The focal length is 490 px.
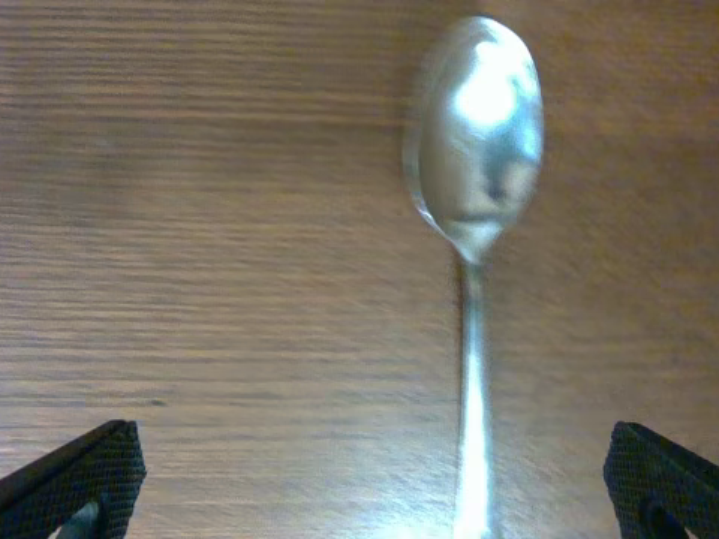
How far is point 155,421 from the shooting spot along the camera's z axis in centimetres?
15.7

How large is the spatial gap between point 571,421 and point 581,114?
0.107 m

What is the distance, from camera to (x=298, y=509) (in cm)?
16.4

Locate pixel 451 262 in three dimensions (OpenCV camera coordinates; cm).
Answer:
(3.1, -0.2, 16.2)

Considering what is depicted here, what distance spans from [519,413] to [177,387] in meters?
0.116

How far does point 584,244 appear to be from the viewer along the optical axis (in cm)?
16.6

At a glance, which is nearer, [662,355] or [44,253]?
[44,253]

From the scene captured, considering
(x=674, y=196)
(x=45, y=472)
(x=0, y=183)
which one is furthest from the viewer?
(x=674, y=196)

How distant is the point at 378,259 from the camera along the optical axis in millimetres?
159

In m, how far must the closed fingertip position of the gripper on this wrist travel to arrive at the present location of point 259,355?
0.072

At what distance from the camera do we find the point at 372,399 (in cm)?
16.3

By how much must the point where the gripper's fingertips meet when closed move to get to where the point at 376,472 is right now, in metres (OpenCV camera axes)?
(0.004, 0.035, 0.071)

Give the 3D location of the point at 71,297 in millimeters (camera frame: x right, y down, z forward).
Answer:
(-89, 9, 152)

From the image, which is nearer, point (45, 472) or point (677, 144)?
point (45, 472)

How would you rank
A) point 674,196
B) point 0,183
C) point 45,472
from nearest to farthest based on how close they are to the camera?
1. point 45,472
2. point 0,183
3. point 674,196

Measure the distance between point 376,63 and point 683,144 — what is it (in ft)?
0.363

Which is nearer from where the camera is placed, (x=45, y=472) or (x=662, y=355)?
(x=45, y=472)

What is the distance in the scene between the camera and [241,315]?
0.157 m

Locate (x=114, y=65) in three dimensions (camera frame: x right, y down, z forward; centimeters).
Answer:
(-7.4, -6.2, 14.7)

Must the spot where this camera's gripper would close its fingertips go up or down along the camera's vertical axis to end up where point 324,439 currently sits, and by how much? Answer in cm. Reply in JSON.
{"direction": "down", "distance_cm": 2.2}

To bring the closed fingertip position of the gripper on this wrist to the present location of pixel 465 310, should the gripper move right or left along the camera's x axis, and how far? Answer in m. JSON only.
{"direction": "right", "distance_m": 0.034}

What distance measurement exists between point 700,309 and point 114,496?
18.9 cm

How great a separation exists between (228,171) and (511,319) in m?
0.105

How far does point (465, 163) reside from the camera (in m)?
0.148

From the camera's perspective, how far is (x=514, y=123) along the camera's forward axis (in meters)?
0.149

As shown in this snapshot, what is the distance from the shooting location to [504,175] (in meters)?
0.149

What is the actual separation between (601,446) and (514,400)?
3.8 centimetres
